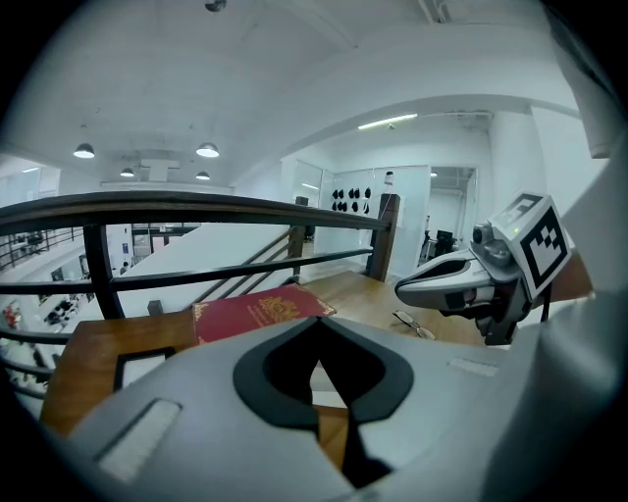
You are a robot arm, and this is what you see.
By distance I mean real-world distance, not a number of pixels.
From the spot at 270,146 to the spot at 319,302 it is 3.2 m.
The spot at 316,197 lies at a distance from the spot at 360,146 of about 1.7 m.
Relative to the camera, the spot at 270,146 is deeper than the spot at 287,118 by 0.5 m.
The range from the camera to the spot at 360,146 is 3.2 m.
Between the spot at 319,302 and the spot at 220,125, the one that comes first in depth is the spot at 319,302.
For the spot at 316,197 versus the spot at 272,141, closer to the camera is the spot at 272,141.
